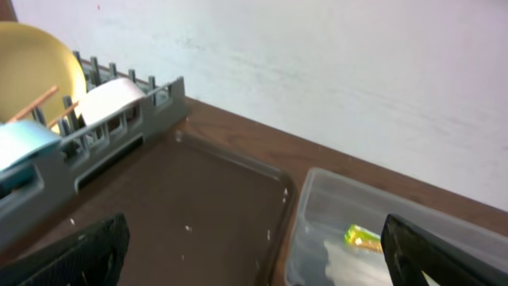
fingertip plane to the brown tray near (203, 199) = 10.8 inches
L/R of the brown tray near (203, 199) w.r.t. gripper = left
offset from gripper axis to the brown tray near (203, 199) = 3.2 inches left; 7.5 inches down
